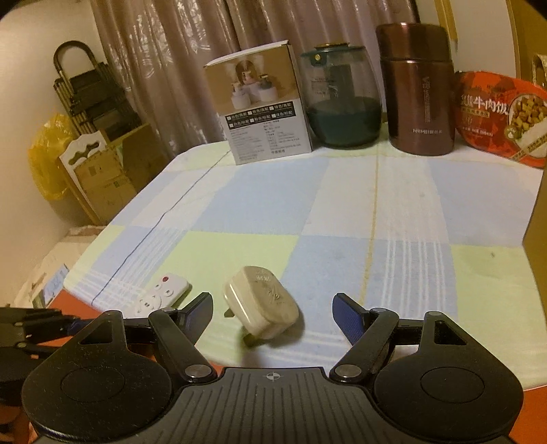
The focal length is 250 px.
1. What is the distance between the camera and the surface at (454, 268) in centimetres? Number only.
17.0
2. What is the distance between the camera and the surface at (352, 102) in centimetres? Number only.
32.4
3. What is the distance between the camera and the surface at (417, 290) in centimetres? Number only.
16.9
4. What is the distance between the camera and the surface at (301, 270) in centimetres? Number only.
21.9
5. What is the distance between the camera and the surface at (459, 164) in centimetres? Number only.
27.1
